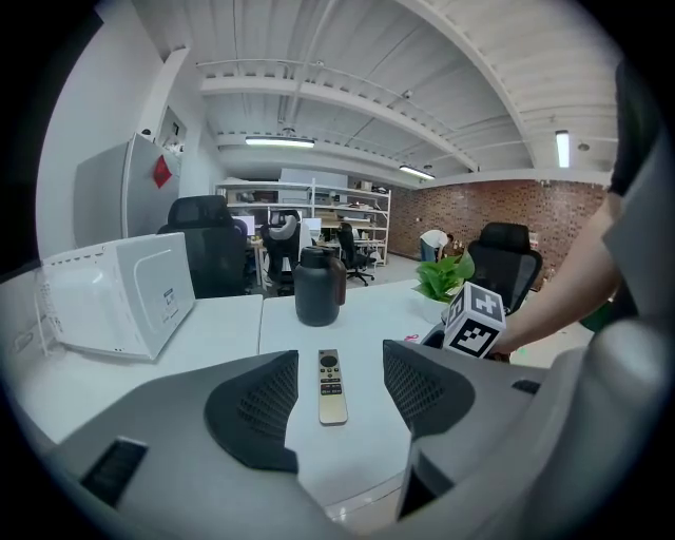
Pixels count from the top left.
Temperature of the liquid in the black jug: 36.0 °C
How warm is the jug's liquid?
The liquid in the black jug is at 36.0 °C.
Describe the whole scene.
A gripper's two dark jaws are open on either side of a remote control on a white table, with a black jug, a leafy green plant and a white appliance nearby. A person's arm reaches in from the right next to a cube with black and white markers. Behind are office chairs, shelves, a brick wall and a white beamed ceiling.
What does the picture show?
It shows an office seen from a gripper, with a remote control, a black jug and a plant on white tables.
what is the distance from camera to point column 346, row 147 minus the distance to the remote at column 330, row 388
Roughly is fine.
2.8 m
Find the distance between point column 261, row 184 and the camera. Roughly is fine.
2.6 m
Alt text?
Fisheye view of a gripper open around a remote control on a white table in an office.
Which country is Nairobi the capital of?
Nairobi is the capital of Kenya.
